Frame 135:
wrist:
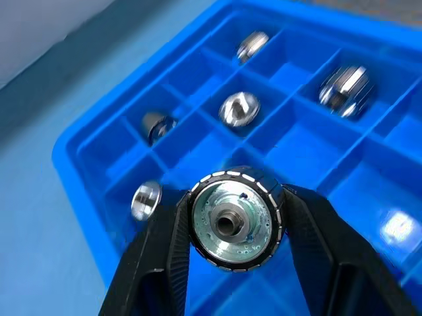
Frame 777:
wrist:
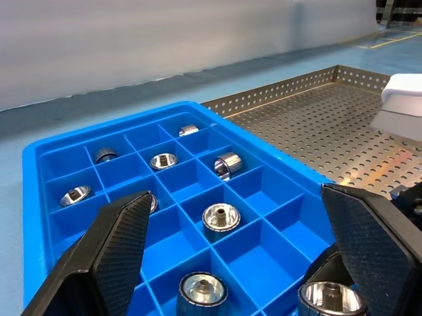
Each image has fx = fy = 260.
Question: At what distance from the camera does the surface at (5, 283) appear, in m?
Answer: 0.22 m

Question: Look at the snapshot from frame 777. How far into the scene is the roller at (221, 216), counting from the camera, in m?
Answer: 0.23 m

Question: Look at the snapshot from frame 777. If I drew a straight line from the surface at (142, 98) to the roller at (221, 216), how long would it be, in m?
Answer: 0.43 m

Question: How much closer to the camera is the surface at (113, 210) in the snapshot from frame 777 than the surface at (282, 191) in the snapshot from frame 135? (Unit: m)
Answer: 0.02 m

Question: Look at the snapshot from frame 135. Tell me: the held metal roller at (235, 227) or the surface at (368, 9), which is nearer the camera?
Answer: the held metal roller at (235, 227)

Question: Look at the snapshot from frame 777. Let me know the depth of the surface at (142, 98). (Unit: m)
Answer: 0.58 m

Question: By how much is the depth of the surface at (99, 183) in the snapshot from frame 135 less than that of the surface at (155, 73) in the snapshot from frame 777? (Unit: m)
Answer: 0.47 m

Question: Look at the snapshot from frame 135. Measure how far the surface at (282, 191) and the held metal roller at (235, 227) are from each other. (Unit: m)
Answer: 0.02 m

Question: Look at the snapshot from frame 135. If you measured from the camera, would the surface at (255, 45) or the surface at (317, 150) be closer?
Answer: the surface at (317, 150)

